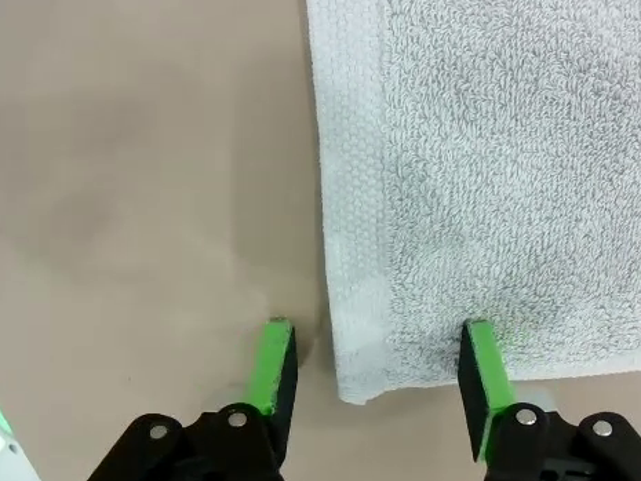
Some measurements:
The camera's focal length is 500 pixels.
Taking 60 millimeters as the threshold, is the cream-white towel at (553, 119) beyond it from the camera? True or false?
True

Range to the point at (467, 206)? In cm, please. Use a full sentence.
The range from the camera to the point at (467, 206) is 13.1 centimeters.

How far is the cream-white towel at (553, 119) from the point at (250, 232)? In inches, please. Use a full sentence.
Measured in 3D, the distance from the cream-white towel at (553, 119) to the point at (250, 232) is 3.5 inches.

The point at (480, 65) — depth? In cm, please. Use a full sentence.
Seen from the camera, the point at (480, 65) lies at a depth of 11.5 centimeters.

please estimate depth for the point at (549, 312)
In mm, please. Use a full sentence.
In camera coordinates, the point at (549, 312) has a depth of 143 millimeters.

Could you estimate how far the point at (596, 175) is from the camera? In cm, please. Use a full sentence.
The distance from the camera to the point at (596, 175) is 12.3 centimeters.

